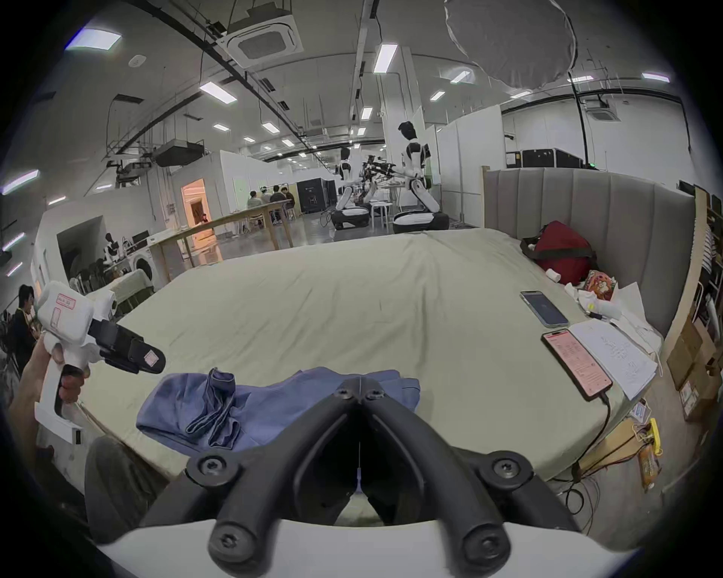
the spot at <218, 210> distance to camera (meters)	5.761
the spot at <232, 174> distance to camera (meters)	5.757
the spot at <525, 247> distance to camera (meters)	0.649
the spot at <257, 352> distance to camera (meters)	0.374
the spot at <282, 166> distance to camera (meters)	6.898
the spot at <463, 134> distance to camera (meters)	2.403
